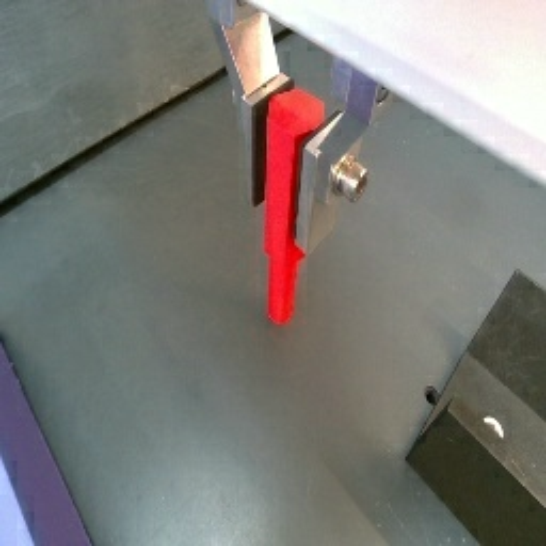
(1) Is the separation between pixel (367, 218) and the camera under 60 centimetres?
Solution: yes
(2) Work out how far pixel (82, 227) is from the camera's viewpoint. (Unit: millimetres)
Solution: The depth is 233 millimetres.
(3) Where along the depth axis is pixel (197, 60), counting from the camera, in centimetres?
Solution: I'd say 30.9 centimetres.
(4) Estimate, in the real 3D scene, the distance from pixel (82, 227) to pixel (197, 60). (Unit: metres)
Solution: 0.160 metres or so.
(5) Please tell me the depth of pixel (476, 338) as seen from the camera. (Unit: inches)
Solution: 6.9 inches or so.
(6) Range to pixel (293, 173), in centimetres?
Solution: It's roughly 13.2 centimetres from the lens.
